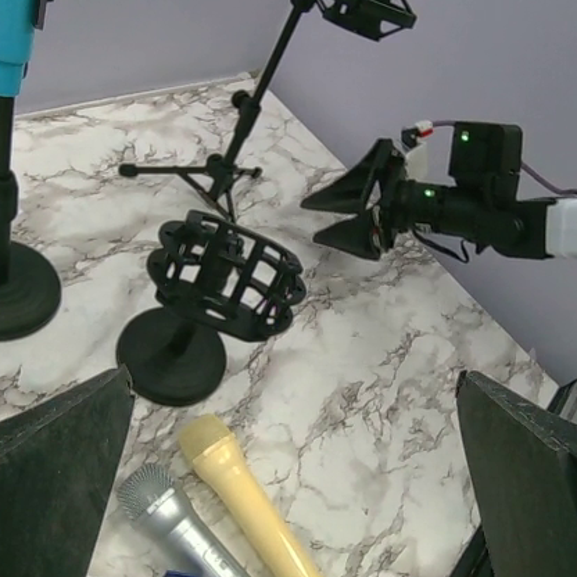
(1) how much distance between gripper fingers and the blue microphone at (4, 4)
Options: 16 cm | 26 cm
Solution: 26 cm
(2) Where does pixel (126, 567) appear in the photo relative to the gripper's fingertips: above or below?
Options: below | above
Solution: below
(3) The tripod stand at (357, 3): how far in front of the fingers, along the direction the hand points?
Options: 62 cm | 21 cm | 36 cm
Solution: 36 cm
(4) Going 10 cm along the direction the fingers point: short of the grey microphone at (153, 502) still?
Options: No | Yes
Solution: No
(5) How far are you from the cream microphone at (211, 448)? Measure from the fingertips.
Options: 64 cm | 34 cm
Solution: 34 cm
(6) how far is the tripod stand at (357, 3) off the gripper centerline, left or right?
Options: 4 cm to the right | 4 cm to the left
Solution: 4 cm to the right
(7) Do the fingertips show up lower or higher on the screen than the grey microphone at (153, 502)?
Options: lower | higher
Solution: higher
